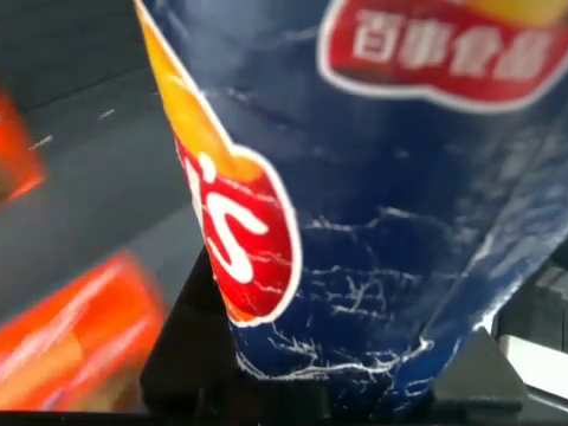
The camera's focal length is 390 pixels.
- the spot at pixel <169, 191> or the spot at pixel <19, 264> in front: the spot at pixel <19, 264>
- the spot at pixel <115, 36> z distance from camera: 422 millimetres
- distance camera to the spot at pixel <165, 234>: 377 millimetres
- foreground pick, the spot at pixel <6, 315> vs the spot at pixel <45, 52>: the spot at pixel <6, 315>
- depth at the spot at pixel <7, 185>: 373 millimetres
